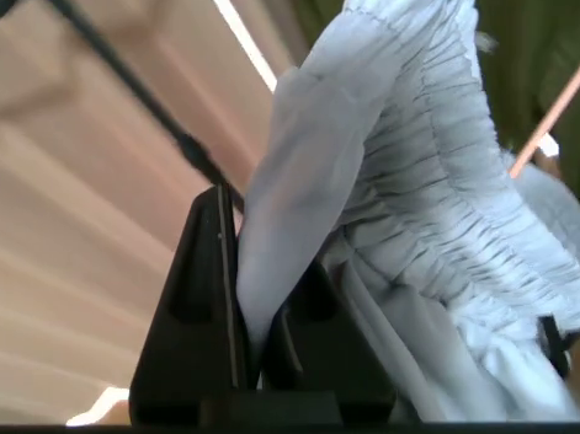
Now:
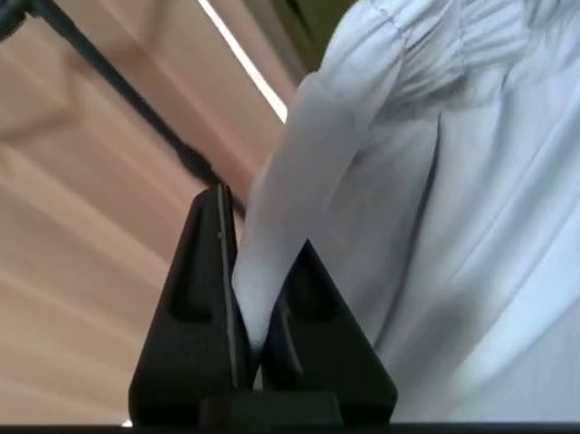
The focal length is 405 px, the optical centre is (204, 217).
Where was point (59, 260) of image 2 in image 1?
[53, 236]
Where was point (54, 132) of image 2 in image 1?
[50, 110]
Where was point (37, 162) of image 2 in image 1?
[33, 141]
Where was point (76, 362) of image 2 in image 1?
[69, 333]
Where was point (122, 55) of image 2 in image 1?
[122, 33]
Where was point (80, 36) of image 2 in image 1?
[82, 19]
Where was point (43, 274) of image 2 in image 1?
[37, 250]
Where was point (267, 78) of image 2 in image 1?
[271, 62]
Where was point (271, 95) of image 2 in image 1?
[271, 77]
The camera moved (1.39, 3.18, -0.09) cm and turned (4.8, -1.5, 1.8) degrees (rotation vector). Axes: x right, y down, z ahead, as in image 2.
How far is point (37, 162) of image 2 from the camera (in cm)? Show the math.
Same point in image 1: (33, 141)
Lens distortion: small
With the camera's turn undone = (33, 141) rotated by (-4.8, 1.5, -1.8) degrees = (46, 181)
Disparity in y = 181 - 162 = 19 px
Pixels from centre = 181 - 217 = -36 px
Depth = (focal length * move down - pixels from centre * move ahead) / disparity = (405 * 3.18 - (-36) * (-0.09)) / 19 = (1287.9 - 3.24) / 19 = 1284.66 / 19 = 67.6 cm
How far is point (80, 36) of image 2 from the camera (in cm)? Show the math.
Same point in image 1: (82, 19)
Lens distortion: small
With the camera's turn undone = (82, 19) rotated by (-4.8, 1.5, -1.8) degrees = (92, 64)
Disparity in y = 64 - 36 = 28 px
Pixels from centre = 64 - 217 = -153 px
Depth = (focal length * move down - pixels from centre * move ahead) / disparity = (405 * 3.18 - (-153) * (-0.09)) / 28 = (1287.9 - 13.77) / 28 = 1274.13 / 28 = 45.5 cm
